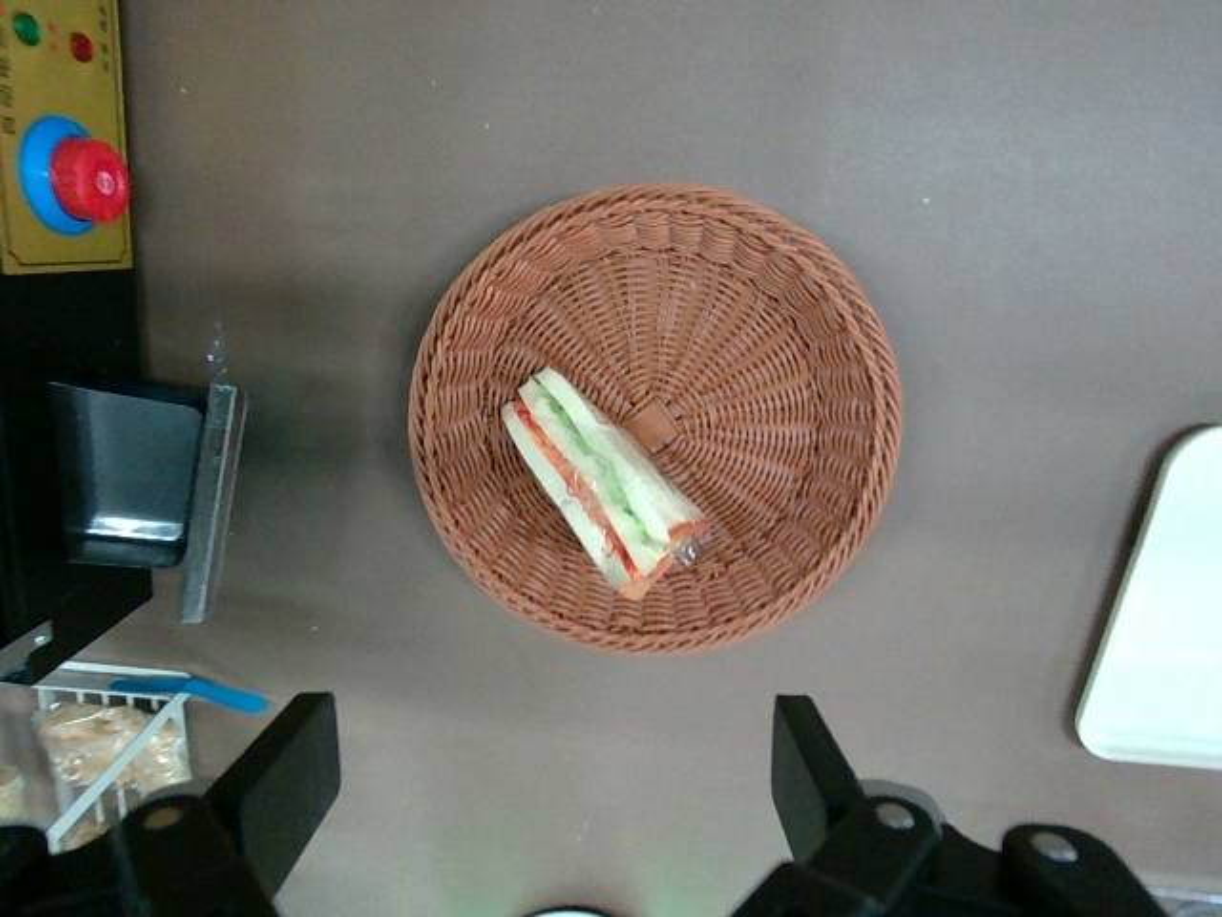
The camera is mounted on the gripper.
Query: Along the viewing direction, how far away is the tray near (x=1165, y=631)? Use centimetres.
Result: 53.4 centimetres
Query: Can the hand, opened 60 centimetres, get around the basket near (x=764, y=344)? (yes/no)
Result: yes
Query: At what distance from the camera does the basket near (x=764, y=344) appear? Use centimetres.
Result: 46.5 centimetres
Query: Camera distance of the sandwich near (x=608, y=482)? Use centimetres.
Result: 41.6 centimetres
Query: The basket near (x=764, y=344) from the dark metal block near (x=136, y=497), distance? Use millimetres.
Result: 398 millimetres
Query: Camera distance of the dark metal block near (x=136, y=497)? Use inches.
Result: 17.7 inches
